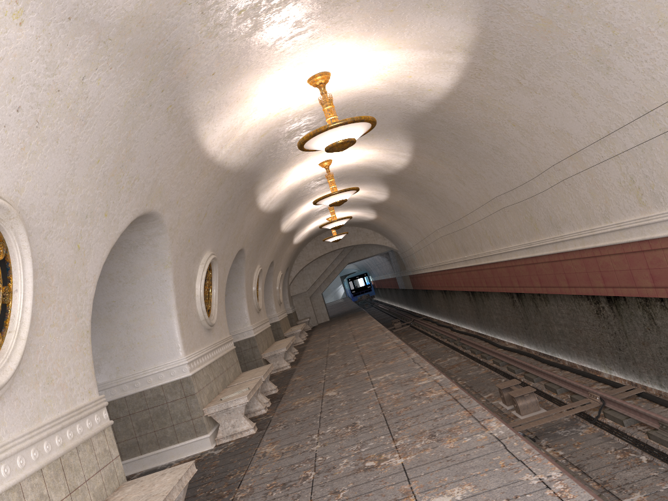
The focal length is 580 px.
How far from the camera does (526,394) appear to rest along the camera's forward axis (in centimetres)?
843

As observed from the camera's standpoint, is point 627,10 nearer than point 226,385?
Yes

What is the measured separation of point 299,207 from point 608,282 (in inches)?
373

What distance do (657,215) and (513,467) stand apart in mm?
3568

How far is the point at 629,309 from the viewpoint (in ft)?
24.6

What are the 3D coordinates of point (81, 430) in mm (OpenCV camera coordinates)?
(-1886, 1346, 4316)

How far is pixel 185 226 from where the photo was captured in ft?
24.6

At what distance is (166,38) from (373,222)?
19232mm

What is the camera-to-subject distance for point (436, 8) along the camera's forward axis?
18.4 feet

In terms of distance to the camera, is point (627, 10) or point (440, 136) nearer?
point (627, 10)

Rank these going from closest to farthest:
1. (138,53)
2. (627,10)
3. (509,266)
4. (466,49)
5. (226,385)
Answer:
(138,53) < (627,10) < (466,49) < (226,385) < (509,266)

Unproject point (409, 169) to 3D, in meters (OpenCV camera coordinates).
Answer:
(1.64, -1.77, 12.61)

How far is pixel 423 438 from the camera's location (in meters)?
5.10

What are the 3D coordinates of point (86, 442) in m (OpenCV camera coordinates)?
(-1.86, 1.44, 4.34)

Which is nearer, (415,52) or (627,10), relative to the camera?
(627,10)

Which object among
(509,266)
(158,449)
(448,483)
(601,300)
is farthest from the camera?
(509,266)

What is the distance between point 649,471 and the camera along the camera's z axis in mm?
5667

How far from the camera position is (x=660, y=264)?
20.7 ft

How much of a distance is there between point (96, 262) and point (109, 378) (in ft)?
10.2

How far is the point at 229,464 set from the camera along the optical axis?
6362 mm

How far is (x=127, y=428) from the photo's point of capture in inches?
294

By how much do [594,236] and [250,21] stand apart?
5165 millimetres

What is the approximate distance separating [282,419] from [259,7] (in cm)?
528
